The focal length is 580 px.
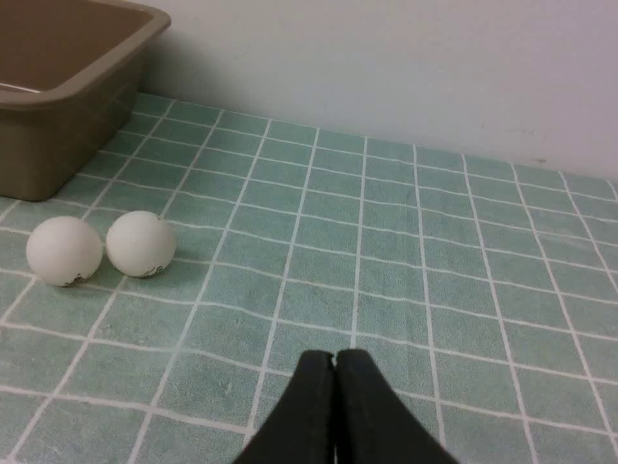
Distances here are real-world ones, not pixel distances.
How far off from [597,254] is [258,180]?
27.8 cm

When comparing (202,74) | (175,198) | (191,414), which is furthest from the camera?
(202,74)

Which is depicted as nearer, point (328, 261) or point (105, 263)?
point (105, 263)

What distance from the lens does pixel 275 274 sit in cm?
38.3

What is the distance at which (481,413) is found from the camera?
1.022 feet

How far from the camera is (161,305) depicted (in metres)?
0.35

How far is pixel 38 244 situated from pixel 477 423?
0.843ft

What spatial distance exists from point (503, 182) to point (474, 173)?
0.088 feet

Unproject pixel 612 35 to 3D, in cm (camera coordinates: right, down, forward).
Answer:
(26.2, -17.0, 50.7)

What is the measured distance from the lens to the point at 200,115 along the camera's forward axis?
0.57m

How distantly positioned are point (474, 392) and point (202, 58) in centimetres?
40.4

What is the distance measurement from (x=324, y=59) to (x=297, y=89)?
0.04 m

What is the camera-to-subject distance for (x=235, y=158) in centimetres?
50.7

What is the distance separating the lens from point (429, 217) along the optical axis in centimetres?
47.2

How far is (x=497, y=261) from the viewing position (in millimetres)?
434

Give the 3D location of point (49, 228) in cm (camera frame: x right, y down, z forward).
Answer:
(-14.5, -0.2, 33.0)

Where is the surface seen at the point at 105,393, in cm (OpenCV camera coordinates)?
(-10.0, 7.9, 28.8)

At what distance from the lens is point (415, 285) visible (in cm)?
39.6

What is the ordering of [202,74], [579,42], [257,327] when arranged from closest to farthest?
1. [257,327]
2. [579,42]
3. [202,74]

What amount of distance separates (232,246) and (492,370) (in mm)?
185

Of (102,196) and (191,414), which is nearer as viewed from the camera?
(191,414)

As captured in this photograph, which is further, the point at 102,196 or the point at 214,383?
the point at 102,196

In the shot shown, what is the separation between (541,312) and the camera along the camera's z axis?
0.39 meters
